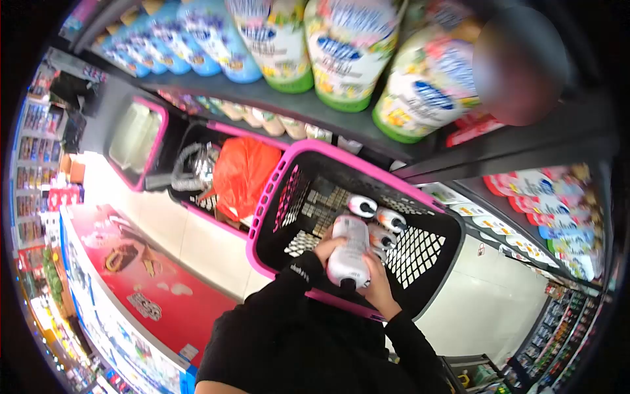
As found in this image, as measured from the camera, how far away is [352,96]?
26.4 cm

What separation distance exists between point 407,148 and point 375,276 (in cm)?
28.4

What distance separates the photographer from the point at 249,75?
0.309 metres

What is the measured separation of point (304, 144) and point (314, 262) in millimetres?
286

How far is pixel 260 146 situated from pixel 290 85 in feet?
1.270

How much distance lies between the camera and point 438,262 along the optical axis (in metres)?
0.522

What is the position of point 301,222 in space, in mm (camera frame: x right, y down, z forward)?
(-74, 100, 921)

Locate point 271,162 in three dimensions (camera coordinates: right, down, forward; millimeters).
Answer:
(-155, -128, 660)

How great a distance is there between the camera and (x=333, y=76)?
225 mm

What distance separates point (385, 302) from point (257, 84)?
532mm

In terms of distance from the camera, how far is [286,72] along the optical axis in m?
0.258

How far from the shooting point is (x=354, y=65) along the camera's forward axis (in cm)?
18.8

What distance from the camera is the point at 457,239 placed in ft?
1.573

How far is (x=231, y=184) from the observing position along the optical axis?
2.025 ft

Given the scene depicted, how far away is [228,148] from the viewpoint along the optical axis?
637mm

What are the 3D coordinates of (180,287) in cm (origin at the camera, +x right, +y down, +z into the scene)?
(-84.3, 53.6, 94.3)

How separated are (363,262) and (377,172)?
21.8 centimetres
